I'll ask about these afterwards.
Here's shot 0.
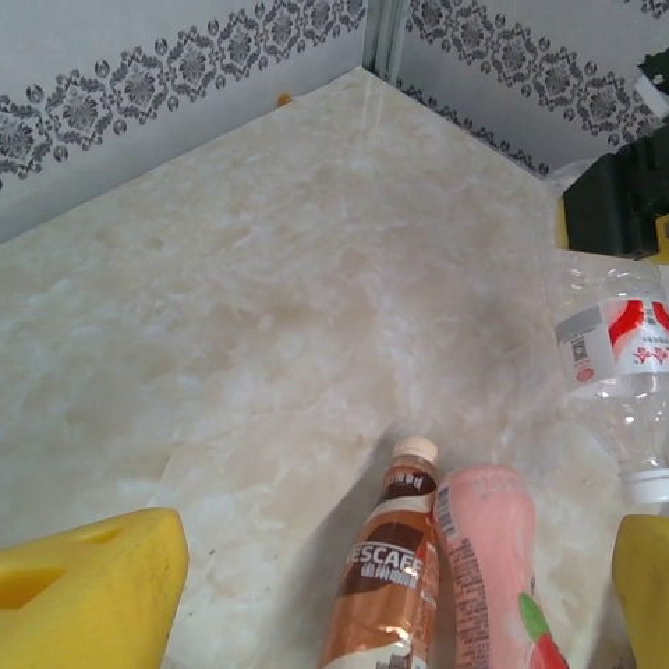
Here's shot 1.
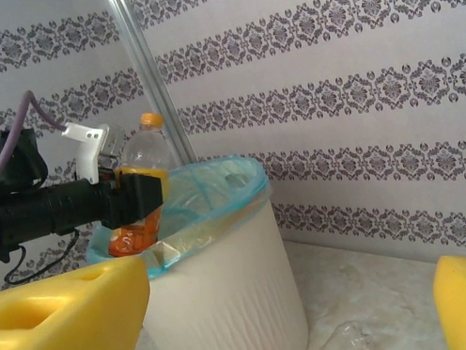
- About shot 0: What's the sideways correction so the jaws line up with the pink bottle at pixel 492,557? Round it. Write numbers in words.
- Five centimetres to the right
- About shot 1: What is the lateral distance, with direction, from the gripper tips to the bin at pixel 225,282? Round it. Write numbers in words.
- Eight centimetres to the left
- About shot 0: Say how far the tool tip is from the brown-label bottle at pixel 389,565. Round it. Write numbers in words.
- Twenty-four centimetres
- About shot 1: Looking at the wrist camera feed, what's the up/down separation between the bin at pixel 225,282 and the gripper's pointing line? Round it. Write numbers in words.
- Thirty centimetres down
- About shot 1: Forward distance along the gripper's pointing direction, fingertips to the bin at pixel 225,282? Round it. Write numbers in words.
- Twenty-seven centimetres
